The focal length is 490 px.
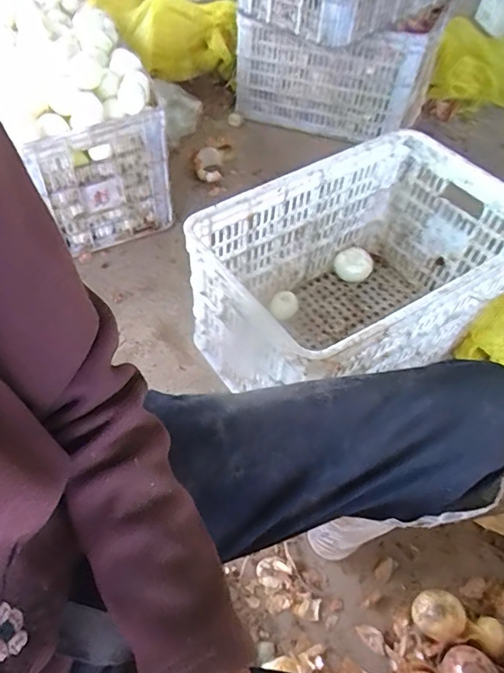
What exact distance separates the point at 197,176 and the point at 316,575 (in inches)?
40.52

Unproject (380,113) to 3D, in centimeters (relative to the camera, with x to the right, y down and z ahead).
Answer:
(30.9, -53.7, 134.8)

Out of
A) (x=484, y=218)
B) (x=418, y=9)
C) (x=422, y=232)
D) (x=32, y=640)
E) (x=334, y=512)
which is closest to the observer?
(x=32, y=640)

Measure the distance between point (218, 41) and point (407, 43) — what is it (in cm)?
53.4

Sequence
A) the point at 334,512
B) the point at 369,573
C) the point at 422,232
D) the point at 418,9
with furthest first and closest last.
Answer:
the point at 418,9
the point at 422,232
the point at 369,573
the point at 334,512

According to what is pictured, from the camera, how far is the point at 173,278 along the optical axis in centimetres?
113.2

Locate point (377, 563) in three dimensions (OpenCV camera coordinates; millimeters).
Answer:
(196, 359, 753)

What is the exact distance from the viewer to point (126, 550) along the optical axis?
0.807 feet

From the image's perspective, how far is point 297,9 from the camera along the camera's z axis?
1239mm

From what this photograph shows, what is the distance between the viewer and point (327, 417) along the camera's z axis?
37.1cm

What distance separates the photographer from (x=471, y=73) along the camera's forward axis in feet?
4.586

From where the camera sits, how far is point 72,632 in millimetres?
264

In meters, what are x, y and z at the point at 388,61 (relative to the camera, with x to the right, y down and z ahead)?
(0.305, -0.623, 1.281)

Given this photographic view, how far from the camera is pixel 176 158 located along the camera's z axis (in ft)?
4.531

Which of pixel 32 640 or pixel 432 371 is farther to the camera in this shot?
pixel 432 371

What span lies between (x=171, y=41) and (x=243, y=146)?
1.248ft

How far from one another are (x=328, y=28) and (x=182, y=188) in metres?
0.475

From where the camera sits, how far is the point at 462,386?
380 millimetres

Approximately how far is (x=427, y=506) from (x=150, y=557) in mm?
274

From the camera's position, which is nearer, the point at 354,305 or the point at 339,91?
the point at 354,305

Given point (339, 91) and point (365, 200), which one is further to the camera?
point (339, 91)

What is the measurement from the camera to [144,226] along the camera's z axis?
1.216 m

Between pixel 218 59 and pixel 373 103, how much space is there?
48.4 cm
